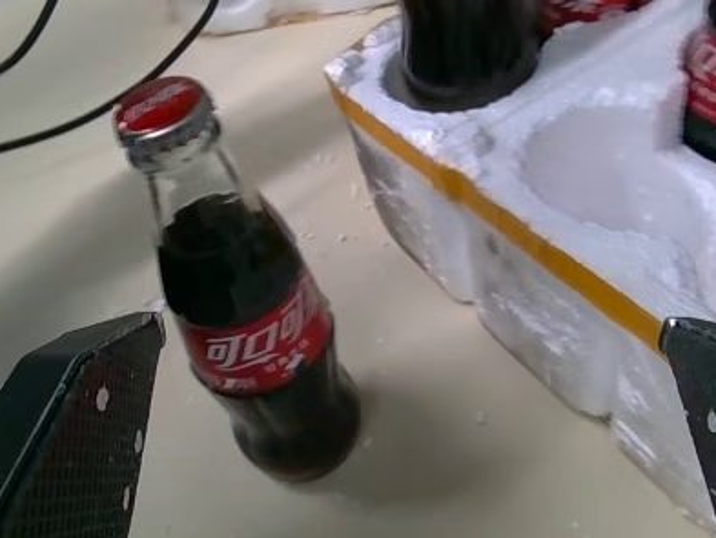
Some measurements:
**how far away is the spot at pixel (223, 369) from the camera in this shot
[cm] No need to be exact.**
Its depth is about 24 centimeters.

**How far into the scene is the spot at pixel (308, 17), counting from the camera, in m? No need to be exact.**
It's about 0.55 meters away.

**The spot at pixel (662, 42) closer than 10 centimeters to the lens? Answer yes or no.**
No

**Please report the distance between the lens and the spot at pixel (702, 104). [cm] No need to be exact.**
Maybe 27 centimeters.

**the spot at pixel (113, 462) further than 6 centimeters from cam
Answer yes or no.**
Yes

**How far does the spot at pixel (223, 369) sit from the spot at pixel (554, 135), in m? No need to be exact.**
Around 0.15 meters, point to point.

